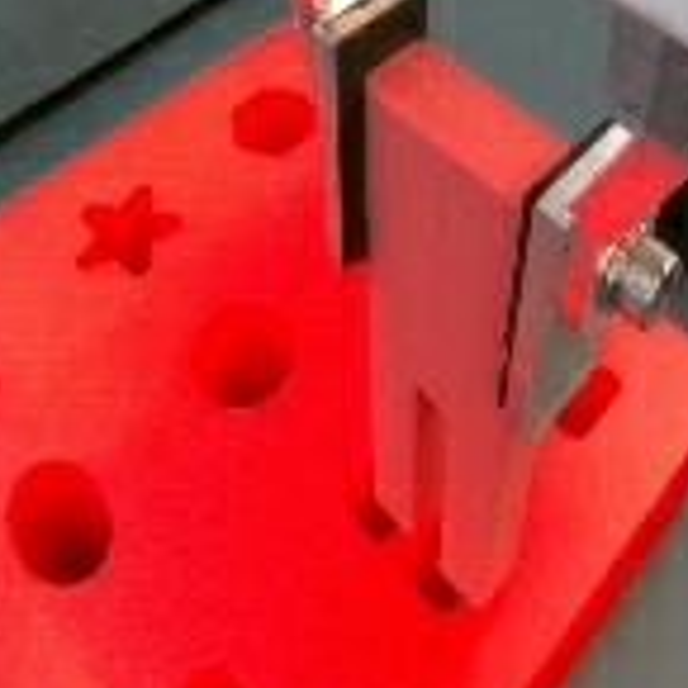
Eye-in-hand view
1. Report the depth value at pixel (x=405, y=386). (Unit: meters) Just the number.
0.160
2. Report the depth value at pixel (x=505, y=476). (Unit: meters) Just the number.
0.148
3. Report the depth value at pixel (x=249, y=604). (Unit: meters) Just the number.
0.201
